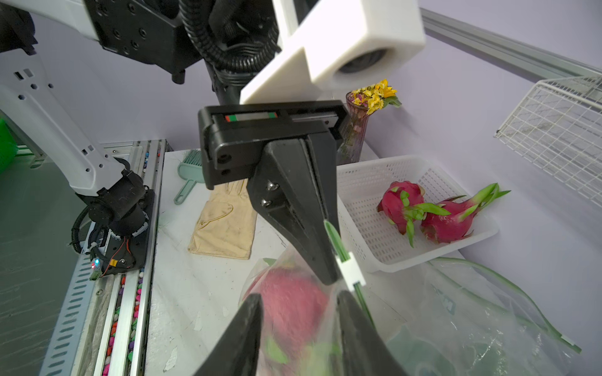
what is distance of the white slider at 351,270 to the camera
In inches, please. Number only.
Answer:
3.8
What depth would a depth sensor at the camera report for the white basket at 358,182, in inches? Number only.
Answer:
23.5
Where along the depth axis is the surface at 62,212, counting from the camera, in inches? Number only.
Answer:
19.1
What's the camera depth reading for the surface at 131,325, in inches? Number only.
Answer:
14.5
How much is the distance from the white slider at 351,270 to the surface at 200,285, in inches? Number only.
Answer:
16.5
